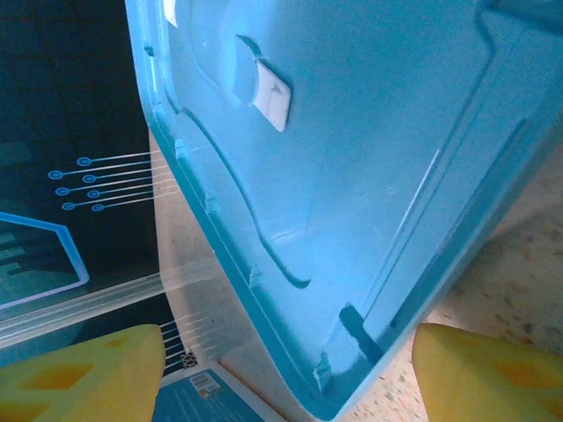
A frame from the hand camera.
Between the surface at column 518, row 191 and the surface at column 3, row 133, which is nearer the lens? the surface at column 518, row 191
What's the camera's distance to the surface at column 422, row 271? 0.098 m
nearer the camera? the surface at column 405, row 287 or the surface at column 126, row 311 the surface at column 405, row 287
